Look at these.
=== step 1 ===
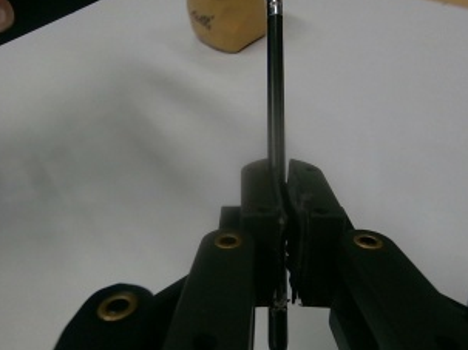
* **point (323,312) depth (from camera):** 17.4 centimetres
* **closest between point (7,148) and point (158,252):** point (158,252)
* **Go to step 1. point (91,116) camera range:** 31.5 centimetres
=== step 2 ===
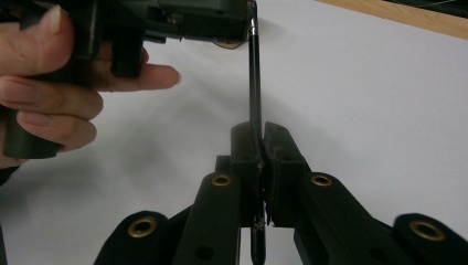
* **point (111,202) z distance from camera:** 21.2 centimetres
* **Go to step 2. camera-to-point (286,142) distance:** 8.9 centimetres
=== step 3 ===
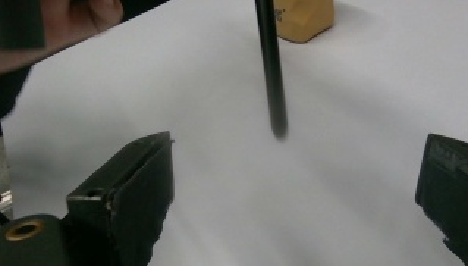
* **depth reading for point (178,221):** 23.1 centimetres
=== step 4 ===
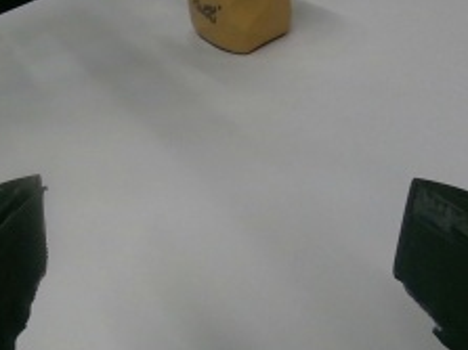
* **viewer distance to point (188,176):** 27.1 centimetres
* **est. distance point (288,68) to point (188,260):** 17.5 centimetres
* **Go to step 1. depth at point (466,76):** 26.3 centimetres
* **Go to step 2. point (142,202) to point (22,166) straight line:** 15.5 centimetres
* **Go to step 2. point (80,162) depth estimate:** 24.6 centimetres
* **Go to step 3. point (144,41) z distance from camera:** 44.3 centimetres
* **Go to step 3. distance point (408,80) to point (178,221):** 22.1 centimetres
